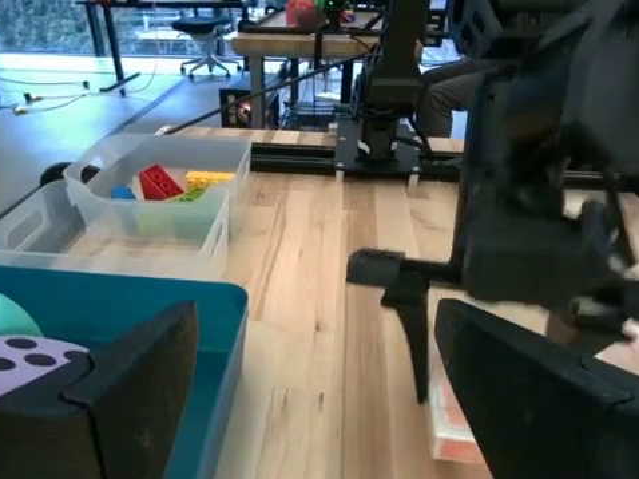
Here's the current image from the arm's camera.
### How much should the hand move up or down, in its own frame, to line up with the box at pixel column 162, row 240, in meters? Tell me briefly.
Move 0.108 meters down.

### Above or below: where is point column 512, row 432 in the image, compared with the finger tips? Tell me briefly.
Point column 512, row 432 appears below the finger tips in the image.

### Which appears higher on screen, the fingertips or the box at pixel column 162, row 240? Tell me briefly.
The box at pixel column 162, row 240 is higher in the image.

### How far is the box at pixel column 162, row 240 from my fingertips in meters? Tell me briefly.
0.413 meters.

